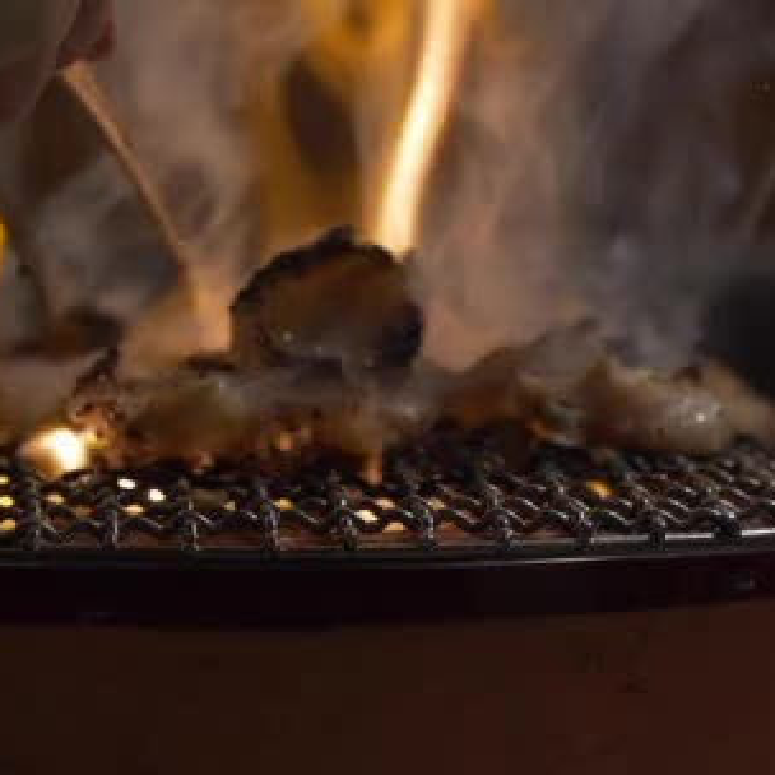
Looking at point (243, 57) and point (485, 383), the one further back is point (243, 57).
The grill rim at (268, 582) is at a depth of 43 centimeters.
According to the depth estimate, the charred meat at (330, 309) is 49 centimeters from the camera.
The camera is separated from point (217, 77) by 58 centimeters.
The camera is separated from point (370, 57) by 57 centimeters.
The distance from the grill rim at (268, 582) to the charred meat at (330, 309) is 8 centimeters.
